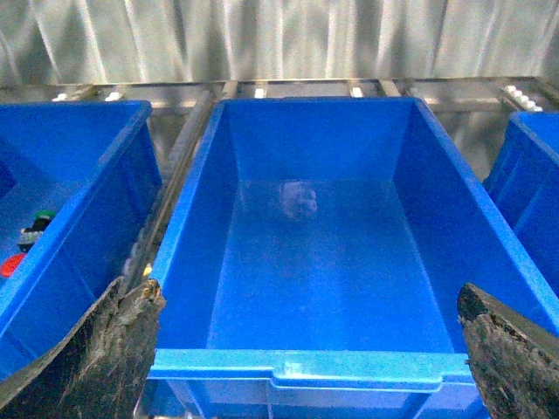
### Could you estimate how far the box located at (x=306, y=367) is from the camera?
That's 0.240 m.

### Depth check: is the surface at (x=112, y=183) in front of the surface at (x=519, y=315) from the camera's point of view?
nope

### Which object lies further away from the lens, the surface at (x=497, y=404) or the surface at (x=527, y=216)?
The surface at (x=527, y=216) is deeper.

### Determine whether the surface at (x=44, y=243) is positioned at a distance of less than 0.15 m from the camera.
nope

